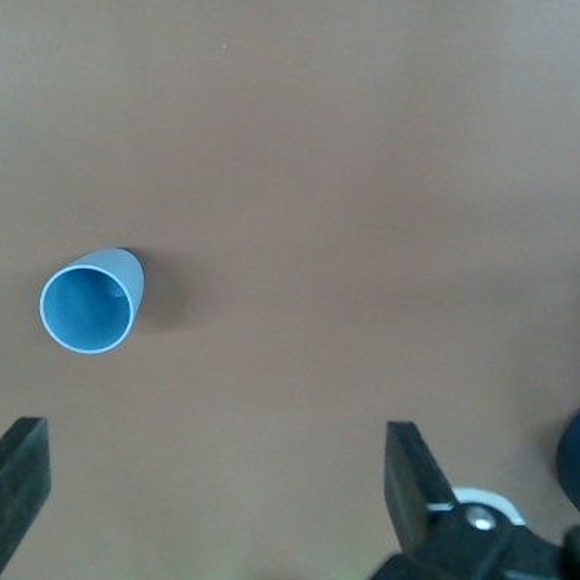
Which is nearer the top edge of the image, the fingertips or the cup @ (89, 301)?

The cup @ (89, 301) is nearer the top of the image than the fingertips.

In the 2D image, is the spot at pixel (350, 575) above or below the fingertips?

The spot at pixel (350, 575) appears below the fingertips in the 2D image.

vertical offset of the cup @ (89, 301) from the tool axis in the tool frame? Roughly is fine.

The gripper should go 6cm down.

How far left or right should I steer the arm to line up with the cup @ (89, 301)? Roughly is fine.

15cm to the left or so.

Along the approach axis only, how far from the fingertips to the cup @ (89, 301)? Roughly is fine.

Approximately 38cm.

